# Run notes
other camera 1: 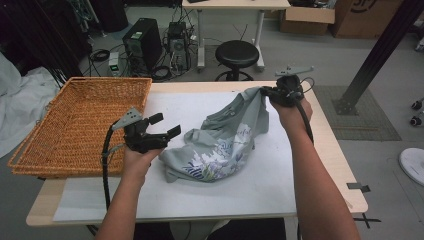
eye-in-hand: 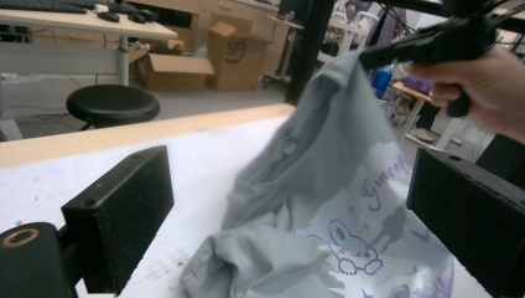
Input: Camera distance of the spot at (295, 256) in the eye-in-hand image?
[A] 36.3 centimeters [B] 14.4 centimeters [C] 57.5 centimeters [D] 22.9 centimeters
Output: D
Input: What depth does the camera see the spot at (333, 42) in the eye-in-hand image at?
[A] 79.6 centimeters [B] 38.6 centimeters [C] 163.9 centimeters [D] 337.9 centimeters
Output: D
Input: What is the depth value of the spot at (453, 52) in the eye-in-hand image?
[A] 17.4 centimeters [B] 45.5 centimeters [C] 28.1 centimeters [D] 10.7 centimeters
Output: C
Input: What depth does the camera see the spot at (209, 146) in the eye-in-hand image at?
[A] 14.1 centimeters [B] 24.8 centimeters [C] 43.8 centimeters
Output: C
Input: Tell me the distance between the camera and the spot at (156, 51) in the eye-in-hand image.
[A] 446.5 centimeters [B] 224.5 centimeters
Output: B
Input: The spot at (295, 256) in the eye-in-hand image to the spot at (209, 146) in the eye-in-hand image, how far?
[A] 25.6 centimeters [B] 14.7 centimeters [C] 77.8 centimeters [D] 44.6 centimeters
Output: A
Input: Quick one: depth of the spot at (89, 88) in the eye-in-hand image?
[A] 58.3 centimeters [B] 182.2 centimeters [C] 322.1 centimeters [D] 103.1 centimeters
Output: D
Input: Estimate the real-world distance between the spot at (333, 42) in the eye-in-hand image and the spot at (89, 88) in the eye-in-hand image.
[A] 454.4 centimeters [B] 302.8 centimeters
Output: B
